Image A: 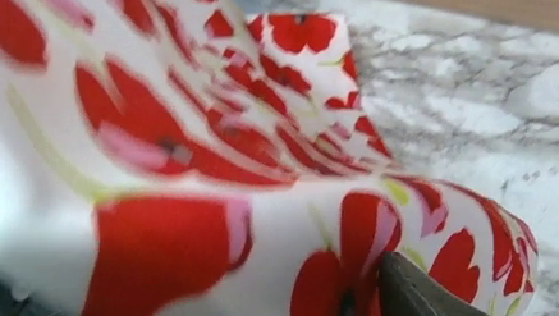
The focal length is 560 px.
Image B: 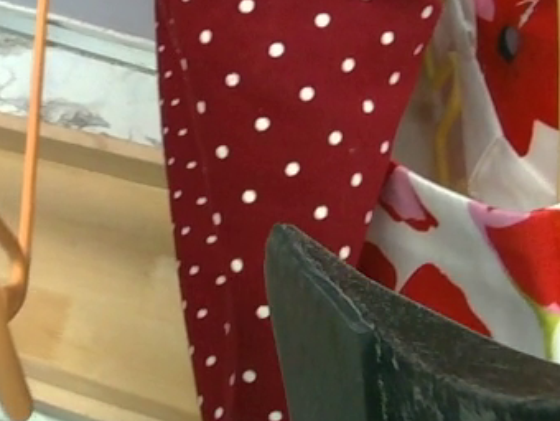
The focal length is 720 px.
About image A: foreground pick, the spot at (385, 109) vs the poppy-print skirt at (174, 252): The poppy-print skirt at (174, 252)
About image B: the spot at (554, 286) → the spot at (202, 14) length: 0.095 m
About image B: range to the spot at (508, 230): 0.162 m
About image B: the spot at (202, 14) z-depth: 0.166 m
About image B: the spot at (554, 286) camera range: 0.161 m
